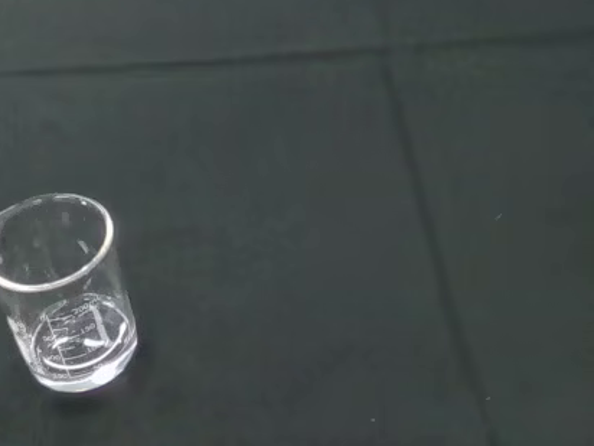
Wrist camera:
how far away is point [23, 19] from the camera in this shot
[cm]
77 centimeters
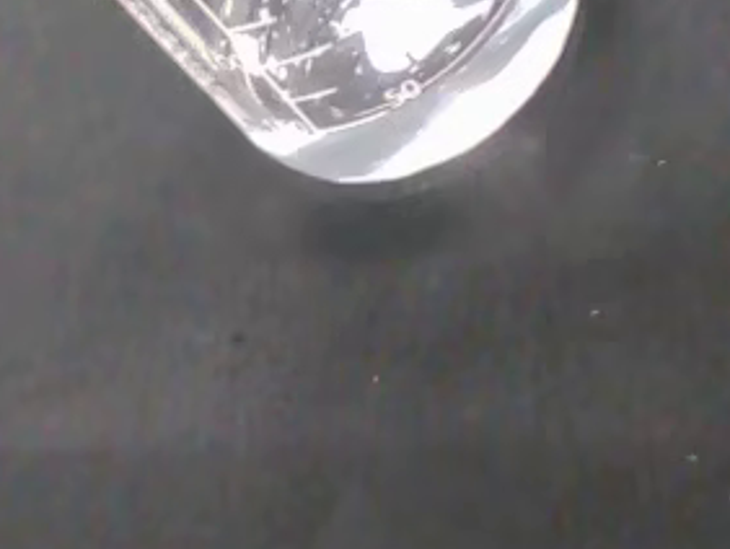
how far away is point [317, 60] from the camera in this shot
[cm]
23 centimeters
